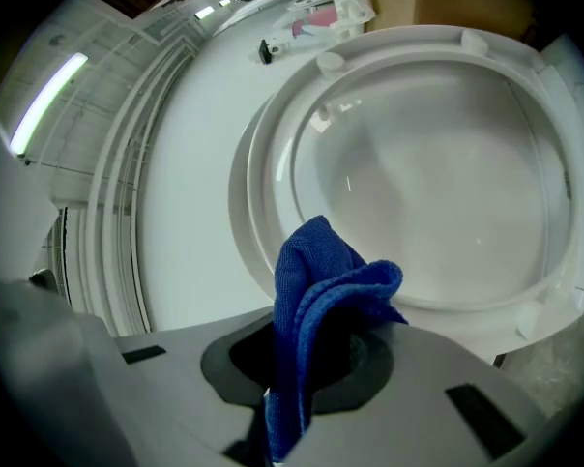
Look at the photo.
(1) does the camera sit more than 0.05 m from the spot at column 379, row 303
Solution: Yep
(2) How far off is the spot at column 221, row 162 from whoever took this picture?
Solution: 0.385 m
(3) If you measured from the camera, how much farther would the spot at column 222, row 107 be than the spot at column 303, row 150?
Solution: 0.173 m
